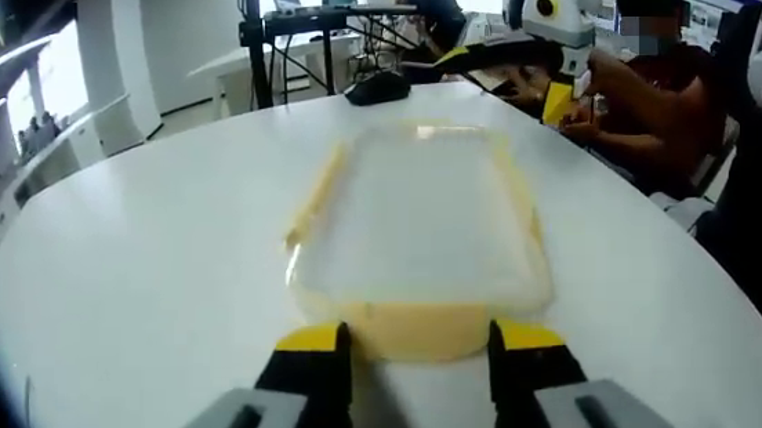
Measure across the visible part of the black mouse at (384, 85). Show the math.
Physical size ≈ 9.6 cm
Opposite edges: (343, 93), (409, 81)
Size in pixels = √((409 − 343)² + (93 − 81)²) = 67 px
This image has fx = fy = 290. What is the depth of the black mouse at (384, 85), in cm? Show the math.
Distance from the camera = focal length × physical size / size in pixels = 290 × 9.6 / 67 = 41.6 cm
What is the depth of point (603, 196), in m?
0.202
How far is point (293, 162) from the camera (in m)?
0.257
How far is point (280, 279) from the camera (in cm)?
14.6
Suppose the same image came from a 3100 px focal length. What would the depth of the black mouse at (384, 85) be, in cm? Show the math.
Distance from the camera = focal length × physical size / size in pixels = 3100 × 9.6 / 67 = 444.2 cm
